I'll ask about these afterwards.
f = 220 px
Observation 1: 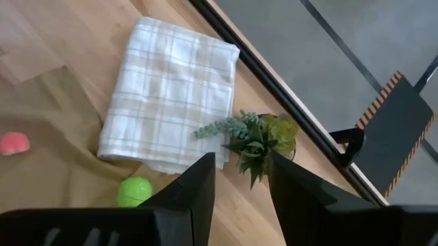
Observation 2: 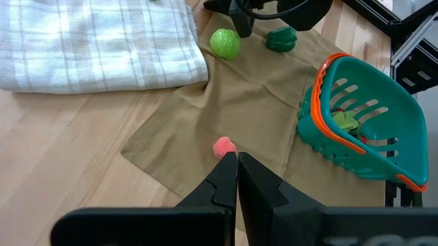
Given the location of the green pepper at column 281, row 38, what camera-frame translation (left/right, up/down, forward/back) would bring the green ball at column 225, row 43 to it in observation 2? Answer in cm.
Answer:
right by 10.7 cm; up by 3.1 cm; forward by 5.8 cm
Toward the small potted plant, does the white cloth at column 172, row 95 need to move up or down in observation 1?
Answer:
down
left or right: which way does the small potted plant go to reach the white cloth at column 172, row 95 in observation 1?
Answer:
left
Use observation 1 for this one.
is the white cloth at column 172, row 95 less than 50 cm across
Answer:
yes
